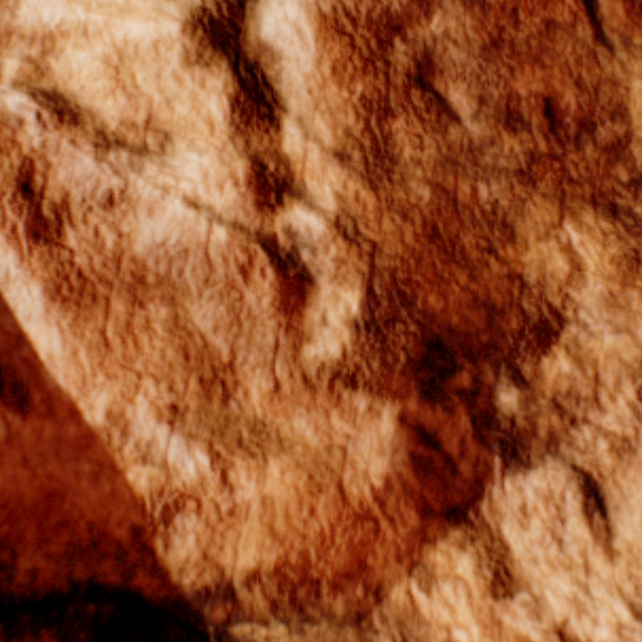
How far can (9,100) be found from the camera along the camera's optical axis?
3.95 meters

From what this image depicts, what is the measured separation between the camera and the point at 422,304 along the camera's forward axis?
4.14m

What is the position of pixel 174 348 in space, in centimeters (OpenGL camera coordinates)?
(-84, -12, -408)

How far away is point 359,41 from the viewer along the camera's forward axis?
13.2 ft

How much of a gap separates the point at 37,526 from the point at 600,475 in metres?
3.38

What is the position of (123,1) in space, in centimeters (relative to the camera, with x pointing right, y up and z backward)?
(-123, 200, -398)

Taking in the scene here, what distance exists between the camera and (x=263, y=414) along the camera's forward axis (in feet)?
13.6

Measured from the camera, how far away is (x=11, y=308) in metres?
4.02

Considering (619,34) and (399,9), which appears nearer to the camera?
(399,9)

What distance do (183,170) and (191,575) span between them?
2289 mm

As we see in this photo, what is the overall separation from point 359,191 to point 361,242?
0.31m

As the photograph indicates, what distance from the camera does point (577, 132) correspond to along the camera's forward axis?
434 centimetres

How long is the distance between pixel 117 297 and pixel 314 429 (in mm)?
1386

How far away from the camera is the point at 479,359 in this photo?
4.34 metres

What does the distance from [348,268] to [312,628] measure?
2.08 metres

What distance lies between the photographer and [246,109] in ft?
13.0

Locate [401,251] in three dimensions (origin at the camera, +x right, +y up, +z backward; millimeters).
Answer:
(493, 452, -4085)

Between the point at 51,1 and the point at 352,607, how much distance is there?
4112mm

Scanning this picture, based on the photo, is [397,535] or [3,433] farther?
[397,535]

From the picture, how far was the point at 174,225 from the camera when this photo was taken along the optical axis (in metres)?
3.96

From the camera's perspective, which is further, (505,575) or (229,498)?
(505,575)
